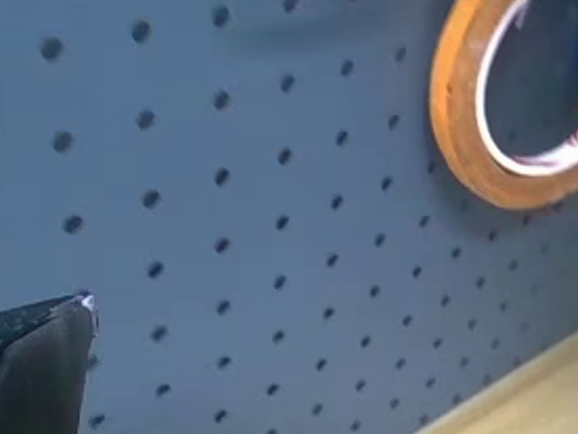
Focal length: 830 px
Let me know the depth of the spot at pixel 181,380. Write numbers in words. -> Twenty-eight centimetres
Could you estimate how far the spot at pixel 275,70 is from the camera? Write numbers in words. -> Twenty-five centimetres
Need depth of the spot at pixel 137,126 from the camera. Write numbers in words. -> Twenty-two centimetres
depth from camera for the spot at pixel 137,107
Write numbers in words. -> Twenty-two centimetres
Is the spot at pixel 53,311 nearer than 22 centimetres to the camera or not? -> Yep
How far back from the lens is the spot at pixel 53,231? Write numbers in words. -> Twenty-two centimetres
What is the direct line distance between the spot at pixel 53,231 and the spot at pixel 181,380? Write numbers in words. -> Eight centimetres
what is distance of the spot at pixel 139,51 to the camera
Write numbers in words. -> Twenty-two centimetres
